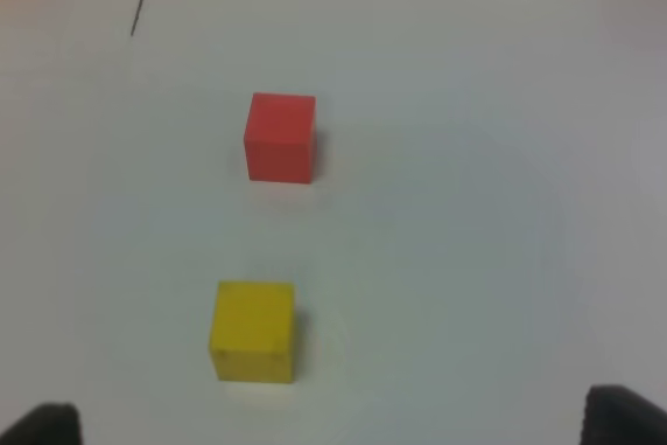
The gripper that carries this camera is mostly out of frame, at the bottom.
From the end effector fingertips to the red block at (x=279, y=136) it is 33cm.
For the fingertips to be even with the yellow cube at (x=253, y=317), the arm must advance 23cm.
The side offset from the fingertips to the yellow cube at (x=253, y=317) works out to 2cm left.
